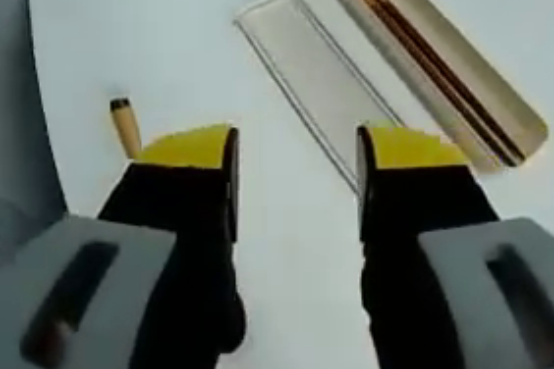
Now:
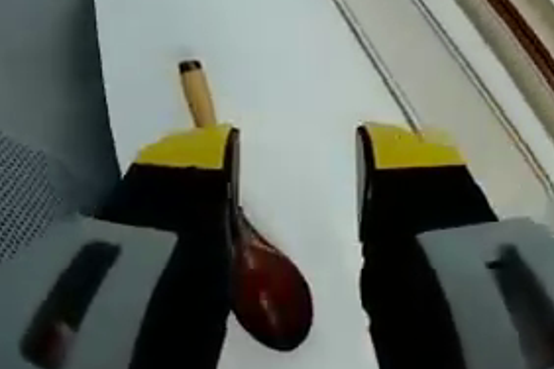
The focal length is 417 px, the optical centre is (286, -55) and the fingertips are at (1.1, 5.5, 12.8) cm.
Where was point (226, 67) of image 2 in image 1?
[152, 103]
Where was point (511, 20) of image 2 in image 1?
[416, 47]
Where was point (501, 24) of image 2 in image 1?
[406, 51]
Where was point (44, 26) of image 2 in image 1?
out of view
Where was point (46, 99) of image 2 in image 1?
out of view
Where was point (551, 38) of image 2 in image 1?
[456, 61]
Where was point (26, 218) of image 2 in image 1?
out of view
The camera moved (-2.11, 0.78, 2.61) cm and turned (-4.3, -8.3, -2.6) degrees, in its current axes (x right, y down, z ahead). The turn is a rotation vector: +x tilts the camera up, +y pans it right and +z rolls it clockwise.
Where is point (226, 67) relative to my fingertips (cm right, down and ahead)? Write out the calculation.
Match in image 1: (152, 103)
Lens distortion: too large to triangulate
Depth ≈ 26.0 cm
Right of the camera ≈ -3.9 cm
Down from the camera ≈ 7.9 cm
From the fingertips = (right, down, depth) - fingertips = (-3.9, 7.9, 26.0) - (1.1, 5.5, 12.8) = (-5.0, 2.4, 13.2) cm
If I closed now, would that point be between the fingertips? no
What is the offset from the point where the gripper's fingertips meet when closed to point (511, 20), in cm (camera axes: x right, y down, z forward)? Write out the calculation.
Match in image 1: (416, 47)
Lens distortion: too large to triangulate
Depth ≈ 26.4 cm
Right of the camera ≈ 16.1 cm
Down from the camera ≈ 5.4 cm
From the fingertips = (right, down, depth) - fingertips = (16.1, 5.4, 26.4) - (1.1, 5.5, 12.8) = (15.0, -0.1, 13.6) cm
If I closed now, would that point be between the fingertips? no
